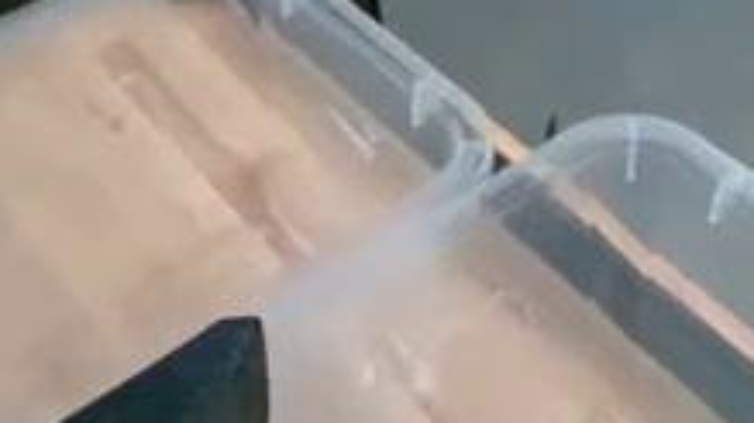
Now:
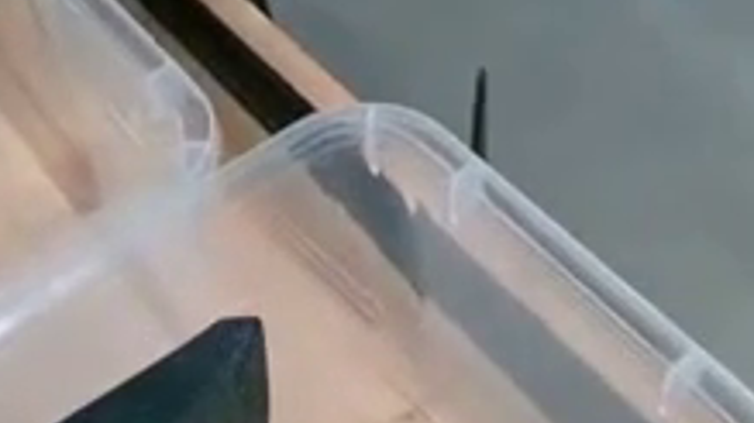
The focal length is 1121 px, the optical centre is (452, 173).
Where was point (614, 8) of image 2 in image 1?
[614, 75]
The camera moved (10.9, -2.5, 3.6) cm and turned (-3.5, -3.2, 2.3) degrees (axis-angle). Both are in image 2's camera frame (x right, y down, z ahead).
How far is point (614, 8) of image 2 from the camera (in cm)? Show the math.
Same point in image 1: (614, 75)
Lens distortion: small
Corrected for the turn = (614, 75) rotated by (3.5, 3.2, -2.3) degrees = (674, -4)
Disparity in x = 674 - 614 = 60 px
Pixels from centre = 674 - 452 = 222 px
Depth = (focal length * move right - pixels from centre * move ahead) / disparity = (1121 * 10.9 - 222 * 3.6) / 60 = (12218.9 - 799.2) / 60 = 11419.7 / 60 = 190.3 cm
